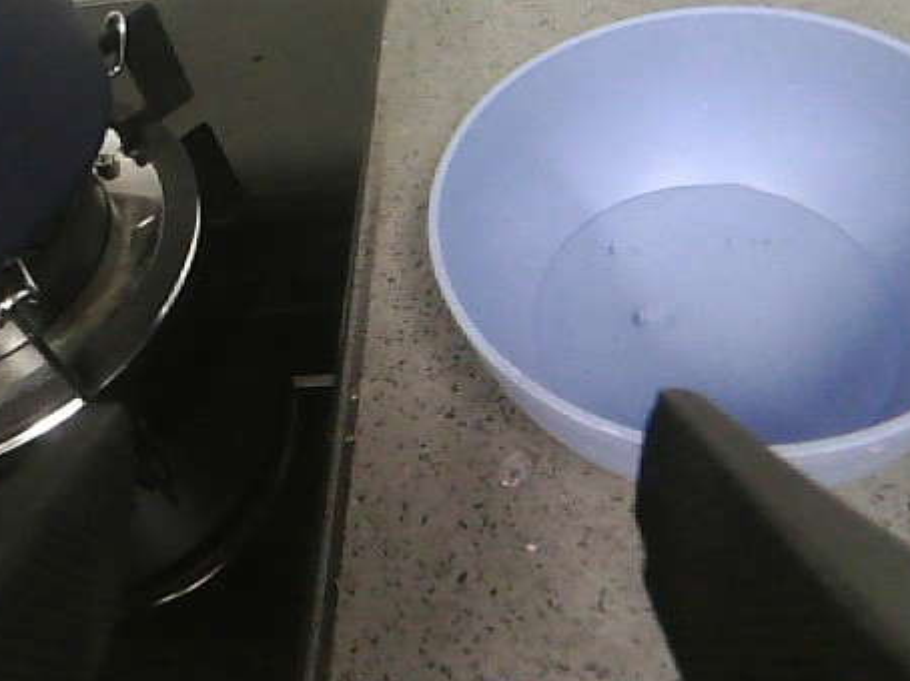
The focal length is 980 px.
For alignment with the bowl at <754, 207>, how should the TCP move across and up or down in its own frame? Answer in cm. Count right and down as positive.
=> [12.3, 4.7]
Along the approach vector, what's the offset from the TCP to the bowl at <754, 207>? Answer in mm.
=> 208
